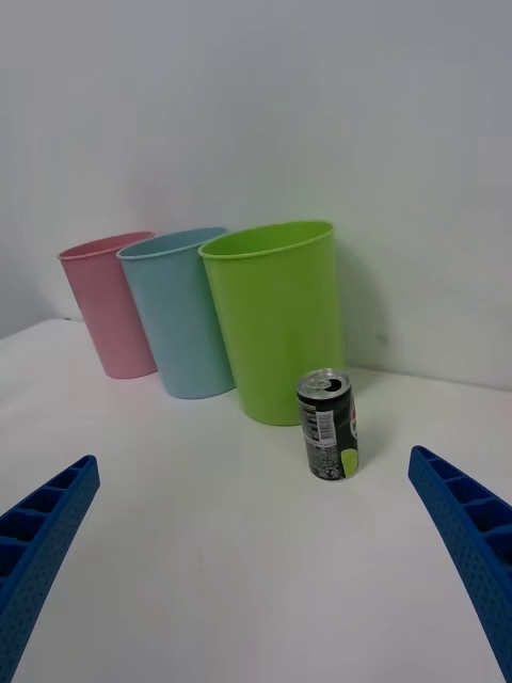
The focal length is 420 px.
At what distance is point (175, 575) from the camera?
0.360m

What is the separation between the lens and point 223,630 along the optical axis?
310 millimetres

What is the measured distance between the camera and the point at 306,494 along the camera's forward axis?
0.416 metres

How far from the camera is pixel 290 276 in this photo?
44.3cm

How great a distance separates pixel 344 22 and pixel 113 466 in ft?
1.853

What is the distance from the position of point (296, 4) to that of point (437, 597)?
587 mm

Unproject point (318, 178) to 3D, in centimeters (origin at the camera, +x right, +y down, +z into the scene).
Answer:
(8.5, -21.2, 53.3)

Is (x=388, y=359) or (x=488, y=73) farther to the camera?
(x=388, y=359)

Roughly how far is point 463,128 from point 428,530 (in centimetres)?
38.9

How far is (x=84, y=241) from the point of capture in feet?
2.961

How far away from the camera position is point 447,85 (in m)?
0.412

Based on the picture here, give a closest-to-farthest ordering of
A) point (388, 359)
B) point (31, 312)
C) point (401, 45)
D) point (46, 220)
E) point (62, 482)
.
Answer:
point (62, 482) → point (401, 45) → point (388, 359) → point (46, 220) → point (31, 312)

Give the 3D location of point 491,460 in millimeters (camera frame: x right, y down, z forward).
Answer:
(236, 114, 410)

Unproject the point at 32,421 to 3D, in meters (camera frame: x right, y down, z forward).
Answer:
(-0.346, 0.121, 0.659)

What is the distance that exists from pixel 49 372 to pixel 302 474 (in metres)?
0.599

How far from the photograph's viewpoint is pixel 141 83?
630mm

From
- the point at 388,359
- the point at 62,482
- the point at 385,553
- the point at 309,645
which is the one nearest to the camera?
the point at 62,482

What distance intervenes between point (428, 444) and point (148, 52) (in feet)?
2.114

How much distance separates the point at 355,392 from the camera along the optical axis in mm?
563

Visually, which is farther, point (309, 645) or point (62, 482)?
point (309, 645)

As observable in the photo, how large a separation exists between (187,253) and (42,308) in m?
0.825

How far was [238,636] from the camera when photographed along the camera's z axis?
0.995ft
